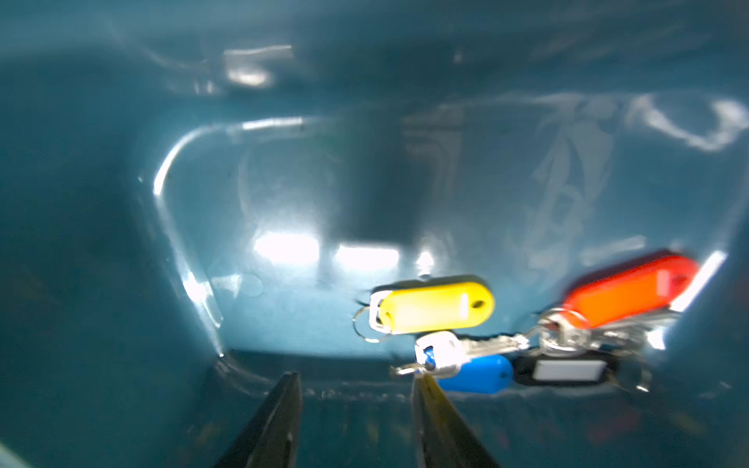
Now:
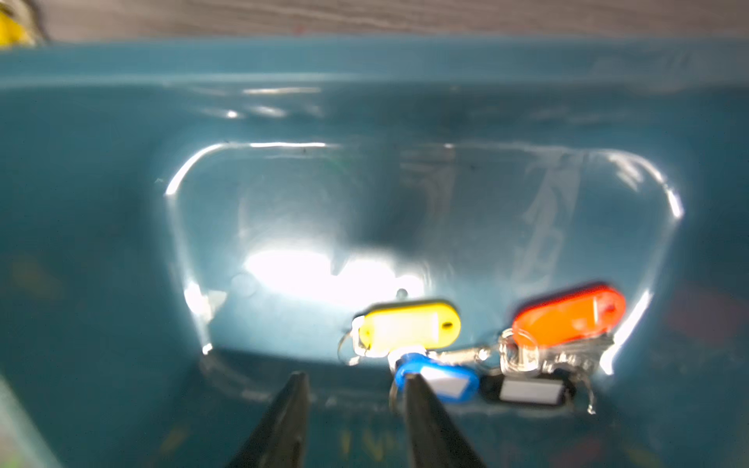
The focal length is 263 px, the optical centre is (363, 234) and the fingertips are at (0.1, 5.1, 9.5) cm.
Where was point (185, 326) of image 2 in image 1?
[194, 331]
